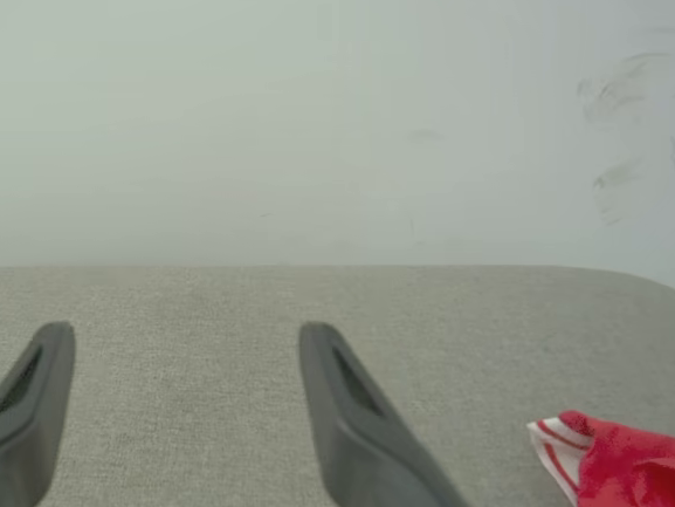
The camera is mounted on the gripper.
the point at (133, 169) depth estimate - 64.1 centimeters
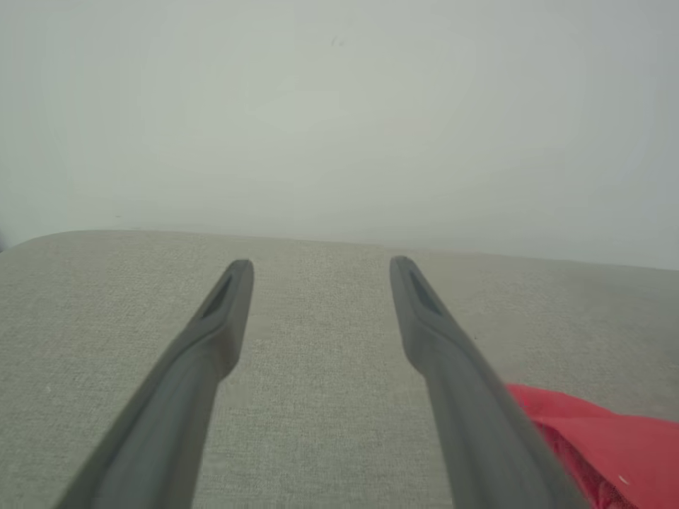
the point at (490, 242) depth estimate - 69.7 centimeters
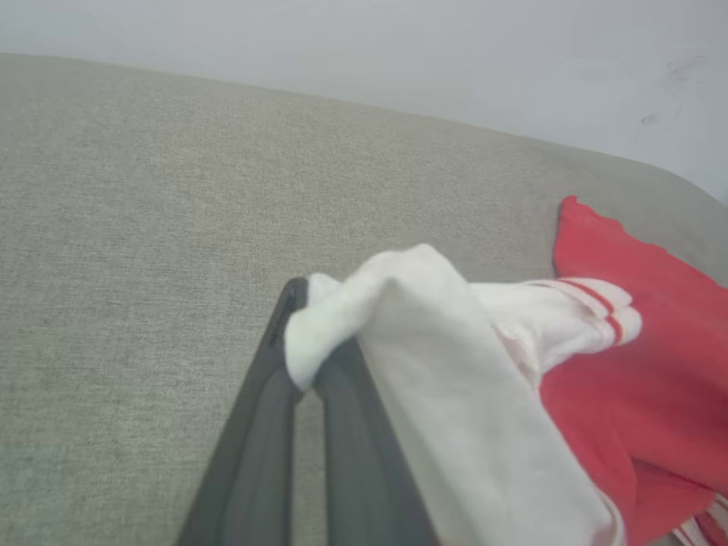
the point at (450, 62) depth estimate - 61.0 centimeters
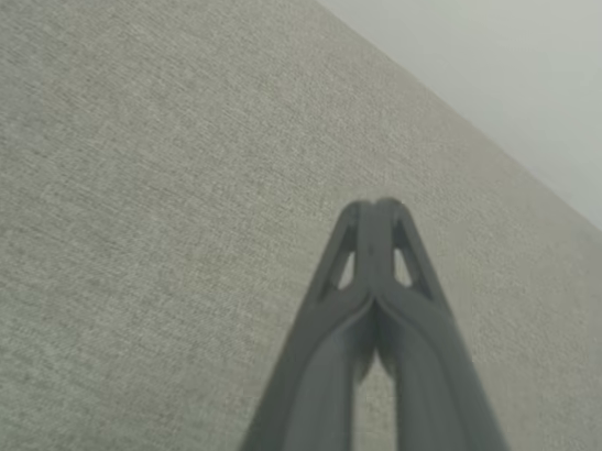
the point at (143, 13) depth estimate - 28.5 centimeters
